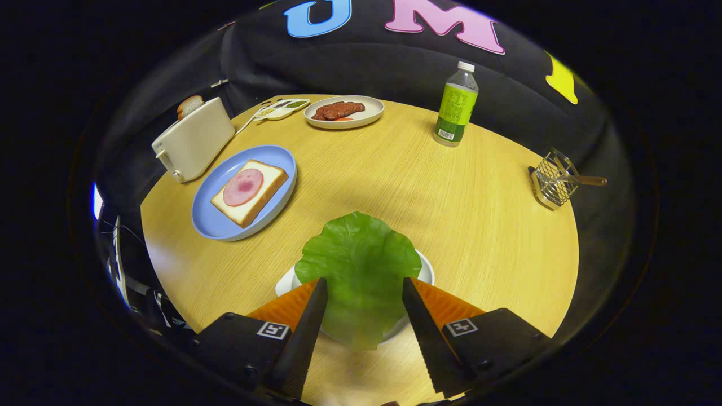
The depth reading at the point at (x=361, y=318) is 5.2 inches.
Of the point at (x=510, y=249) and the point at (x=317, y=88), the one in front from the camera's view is the point at (x=510, y=249).
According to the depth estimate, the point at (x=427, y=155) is 12.3 inches from the camera.
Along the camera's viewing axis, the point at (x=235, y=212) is 8.3 inches out.
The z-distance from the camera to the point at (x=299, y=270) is 6.3 inches.
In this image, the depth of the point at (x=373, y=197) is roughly 10.0 inches.
